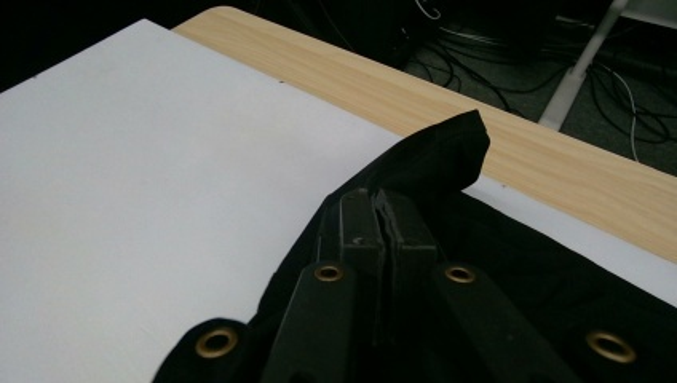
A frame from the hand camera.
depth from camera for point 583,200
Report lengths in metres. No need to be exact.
roughly 0.25 metres
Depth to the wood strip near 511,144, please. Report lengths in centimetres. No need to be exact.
roughly 28 centimetres
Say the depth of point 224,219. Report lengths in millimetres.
roughly 227 millimetres
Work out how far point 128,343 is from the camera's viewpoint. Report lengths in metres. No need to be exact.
roughly 0.18 metres
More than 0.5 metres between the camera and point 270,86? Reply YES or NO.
NO
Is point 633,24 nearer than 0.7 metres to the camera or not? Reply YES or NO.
NO
